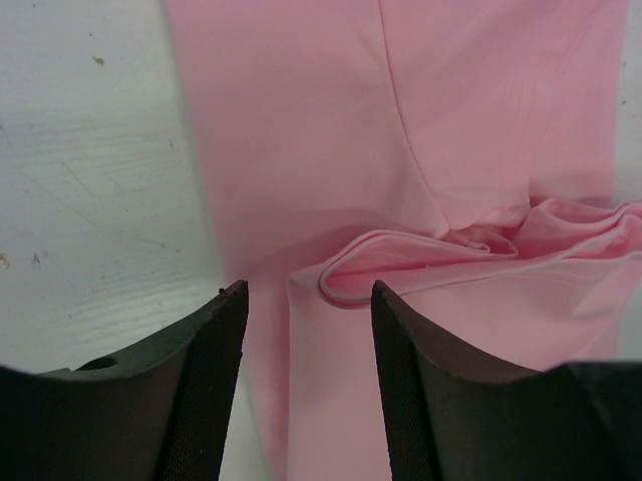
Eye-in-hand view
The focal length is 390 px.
For the spot at pixel <66, 302> versus the spot at pixel <343, 439>, closer to the camera is the spot at pixel <66, 302>.
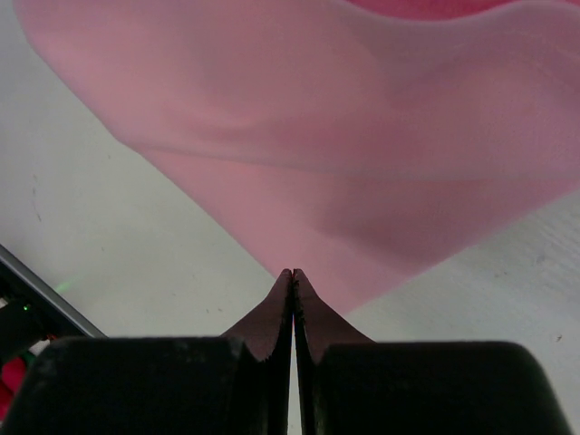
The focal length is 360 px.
For the spot at pixel <120, 285> versus the spot at pixel <500, 379>, closer to the camera is the spot at pixel <500, 379>.
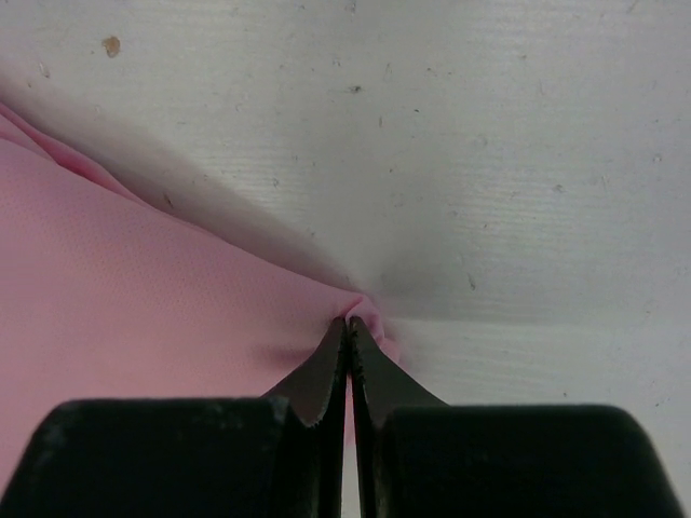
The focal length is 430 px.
For the spot at pixel <496, 95> versus the spot at pixel <267, 295>, closer to the camera is the spot at pixel <496, 95>.
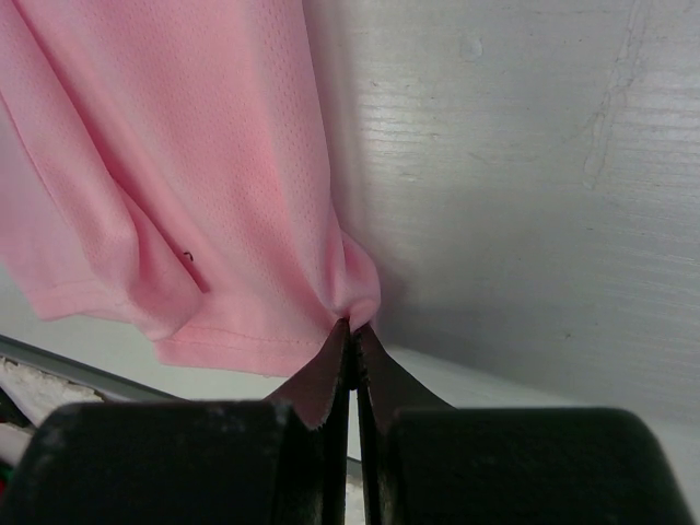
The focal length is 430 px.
For the spot at pixel <143, 308> versus the spot at pixel <580, 176>, closer to the camera is the spot at pixel <580, 176>.
